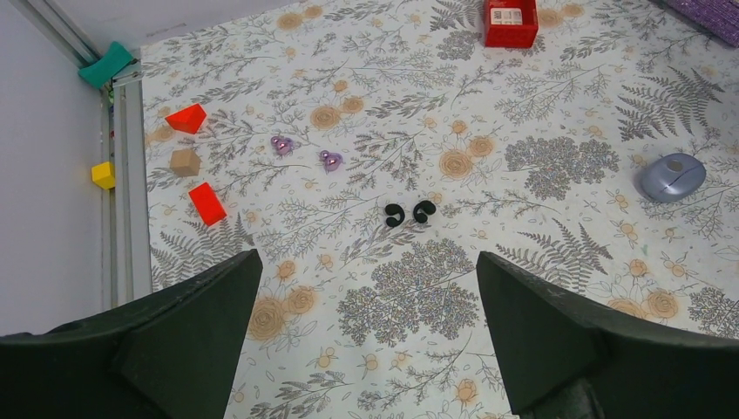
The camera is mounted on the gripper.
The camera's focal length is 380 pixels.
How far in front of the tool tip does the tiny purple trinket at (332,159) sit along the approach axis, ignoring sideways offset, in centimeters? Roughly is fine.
26cm
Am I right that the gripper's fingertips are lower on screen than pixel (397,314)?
no
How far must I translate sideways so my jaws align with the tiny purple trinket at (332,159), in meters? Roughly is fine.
left: 0.05m
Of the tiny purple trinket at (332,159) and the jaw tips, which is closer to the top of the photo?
the tiny purple trinket at (332,159)
